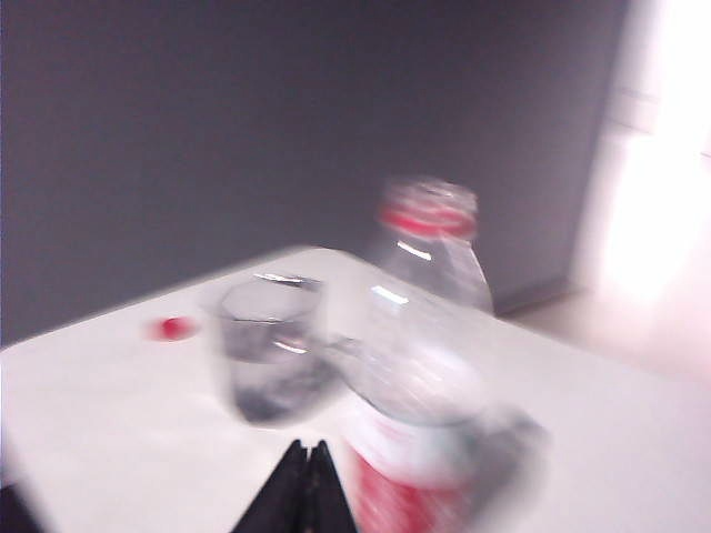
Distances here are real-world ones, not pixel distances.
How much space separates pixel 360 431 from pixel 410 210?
0.380ft

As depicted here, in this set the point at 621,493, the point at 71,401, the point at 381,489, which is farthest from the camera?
the point at 71,401

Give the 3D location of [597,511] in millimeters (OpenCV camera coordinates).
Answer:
(153, 161, 330)

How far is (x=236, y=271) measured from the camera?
713mm

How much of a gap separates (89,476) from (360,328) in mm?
287

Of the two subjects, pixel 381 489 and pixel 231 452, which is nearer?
pixel 381 489

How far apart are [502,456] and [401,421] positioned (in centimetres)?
17.1

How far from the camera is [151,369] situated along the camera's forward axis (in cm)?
49.3

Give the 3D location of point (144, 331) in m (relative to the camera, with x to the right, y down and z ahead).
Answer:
(-0.240, 0.074, 0.561)

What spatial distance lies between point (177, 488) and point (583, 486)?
0.282m

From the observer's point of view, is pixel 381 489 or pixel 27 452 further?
pixel 27 452

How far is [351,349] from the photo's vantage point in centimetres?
52.0

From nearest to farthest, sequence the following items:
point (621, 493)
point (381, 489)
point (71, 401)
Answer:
1. point (381, 489)
2. point (621, 493)
3. point (71, 401)

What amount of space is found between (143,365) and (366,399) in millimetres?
333

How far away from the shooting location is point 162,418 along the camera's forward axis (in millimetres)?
425

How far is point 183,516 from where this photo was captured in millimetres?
333

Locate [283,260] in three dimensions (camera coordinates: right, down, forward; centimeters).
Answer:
(-11.6, -0.7, 75.1)

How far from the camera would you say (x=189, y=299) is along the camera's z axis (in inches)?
25.01

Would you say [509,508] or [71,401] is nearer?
[509,508]

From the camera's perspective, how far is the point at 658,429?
1.315 feet

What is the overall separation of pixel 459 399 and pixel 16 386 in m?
0.434

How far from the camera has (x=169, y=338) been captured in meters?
0.546

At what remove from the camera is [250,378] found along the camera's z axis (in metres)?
0.392
